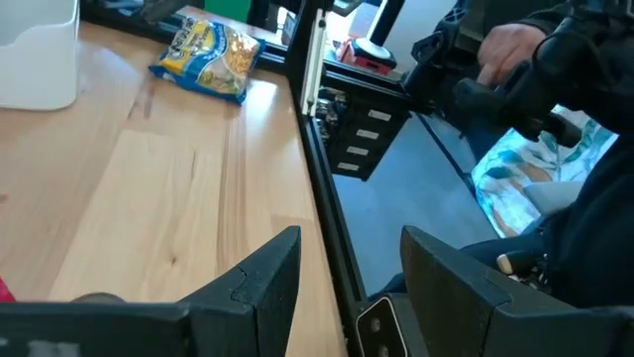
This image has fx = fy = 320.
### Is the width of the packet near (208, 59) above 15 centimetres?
no

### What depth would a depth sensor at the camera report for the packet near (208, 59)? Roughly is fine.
Approximately 40 centimetres.

